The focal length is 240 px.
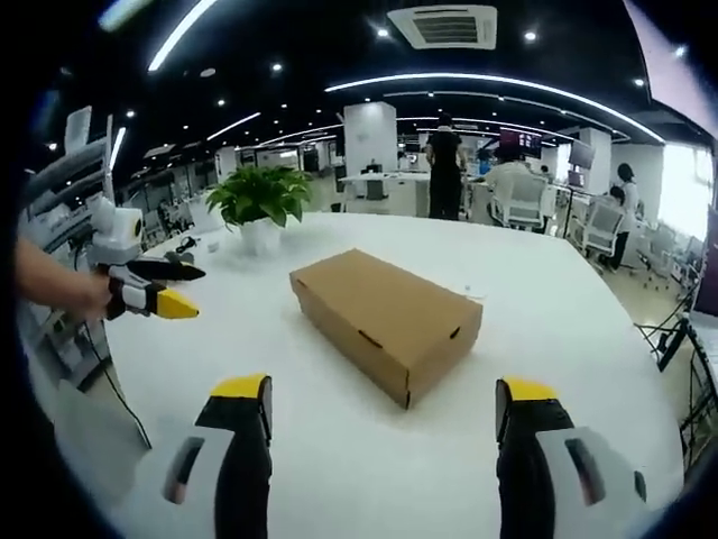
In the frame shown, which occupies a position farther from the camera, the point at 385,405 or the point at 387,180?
the point at 387,180

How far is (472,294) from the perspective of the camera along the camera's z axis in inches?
19.19

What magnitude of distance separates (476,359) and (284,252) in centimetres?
66.4

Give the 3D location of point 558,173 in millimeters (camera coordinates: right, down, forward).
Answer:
(4597, -2585, 4303)

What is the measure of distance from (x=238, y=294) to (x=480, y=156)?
5.959m

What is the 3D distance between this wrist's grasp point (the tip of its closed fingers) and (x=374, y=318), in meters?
0.160

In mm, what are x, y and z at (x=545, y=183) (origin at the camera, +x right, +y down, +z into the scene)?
(1568, -852, 1676)

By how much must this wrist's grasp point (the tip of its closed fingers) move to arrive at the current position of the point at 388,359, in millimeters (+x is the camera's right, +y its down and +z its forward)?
(1, 35, 113)

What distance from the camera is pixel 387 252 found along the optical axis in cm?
70.6

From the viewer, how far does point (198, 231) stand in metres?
1.154

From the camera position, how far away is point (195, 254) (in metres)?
0.817

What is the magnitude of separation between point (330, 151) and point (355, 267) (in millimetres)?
5963

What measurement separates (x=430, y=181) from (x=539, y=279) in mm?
2391

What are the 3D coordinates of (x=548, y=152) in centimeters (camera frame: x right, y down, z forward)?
(450.9, -325.0, 441.3)

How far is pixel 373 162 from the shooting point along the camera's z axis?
502.7cm

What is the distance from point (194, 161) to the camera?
14.722ft

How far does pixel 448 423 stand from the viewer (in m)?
0.238

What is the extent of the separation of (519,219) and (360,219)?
180.2 cm

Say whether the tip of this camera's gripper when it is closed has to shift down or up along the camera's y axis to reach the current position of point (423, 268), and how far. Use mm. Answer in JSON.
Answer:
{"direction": "up", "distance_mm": 71}

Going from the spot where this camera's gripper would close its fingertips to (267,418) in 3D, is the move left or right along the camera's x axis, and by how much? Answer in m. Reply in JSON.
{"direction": "left", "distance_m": 0.059}

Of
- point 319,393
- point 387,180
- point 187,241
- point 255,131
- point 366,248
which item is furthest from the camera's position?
point 255,131

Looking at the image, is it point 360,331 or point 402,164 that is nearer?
point 360,331

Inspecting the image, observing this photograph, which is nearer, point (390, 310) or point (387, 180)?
point (390, 310)

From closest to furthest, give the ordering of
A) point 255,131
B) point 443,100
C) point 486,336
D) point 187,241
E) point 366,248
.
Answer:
point 486,336 → point 366,248 → point 187,241 → point 443,100 → point 255,131

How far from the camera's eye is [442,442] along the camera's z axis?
21.5 centimetres

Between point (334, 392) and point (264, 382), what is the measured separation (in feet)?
0.723

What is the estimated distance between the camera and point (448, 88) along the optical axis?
3525mm
